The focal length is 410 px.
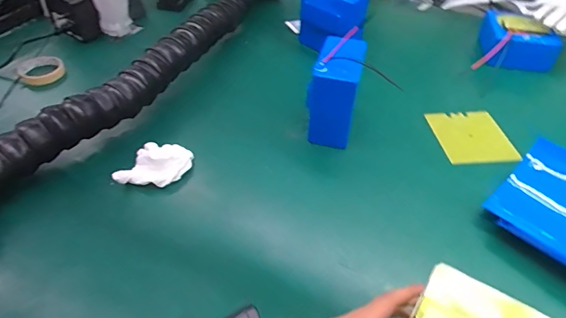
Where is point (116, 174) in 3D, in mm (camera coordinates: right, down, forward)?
(-258, 24, 630)

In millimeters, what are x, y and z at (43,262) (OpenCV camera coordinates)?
(-323, 140, 551)

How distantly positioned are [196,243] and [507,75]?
0.741 meters

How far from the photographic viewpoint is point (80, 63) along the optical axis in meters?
0.923

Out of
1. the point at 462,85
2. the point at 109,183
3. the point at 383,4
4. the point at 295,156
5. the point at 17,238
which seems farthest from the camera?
the point at 383,4

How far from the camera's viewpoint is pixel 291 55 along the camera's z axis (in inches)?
39.43

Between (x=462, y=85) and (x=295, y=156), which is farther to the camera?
(x=462, y=85)

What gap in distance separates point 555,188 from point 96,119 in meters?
0.759

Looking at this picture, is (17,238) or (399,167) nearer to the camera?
(17,238)

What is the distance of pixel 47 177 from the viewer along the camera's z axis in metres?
0.654

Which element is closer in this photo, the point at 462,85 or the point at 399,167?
the point at 399,167

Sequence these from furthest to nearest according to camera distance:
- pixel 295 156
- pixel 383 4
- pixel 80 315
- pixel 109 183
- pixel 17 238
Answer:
1. pixel 383 4
2. pixel 295 156
3. pixel 109 183
4. pixel 17 238
5. pixel 80 315

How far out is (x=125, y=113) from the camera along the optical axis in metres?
0.719

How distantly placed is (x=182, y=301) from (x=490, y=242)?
1.486 feet

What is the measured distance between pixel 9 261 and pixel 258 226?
341mm

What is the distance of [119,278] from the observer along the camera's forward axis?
55.2cm

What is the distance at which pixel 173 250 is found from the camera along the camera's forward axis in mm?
593

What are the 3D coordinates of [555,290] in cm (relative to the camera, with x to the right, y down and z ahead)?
(37.2, 18.0, 55.8)

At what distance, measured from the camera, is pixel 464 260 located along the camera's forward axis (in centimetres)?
59.6

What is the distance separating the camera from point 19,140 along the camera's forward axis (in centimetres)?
61.5

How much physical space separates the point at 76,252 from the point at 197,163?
23.3cm

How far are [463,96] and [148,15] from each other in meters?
0.772

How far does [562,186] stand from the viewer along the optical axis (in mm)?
658
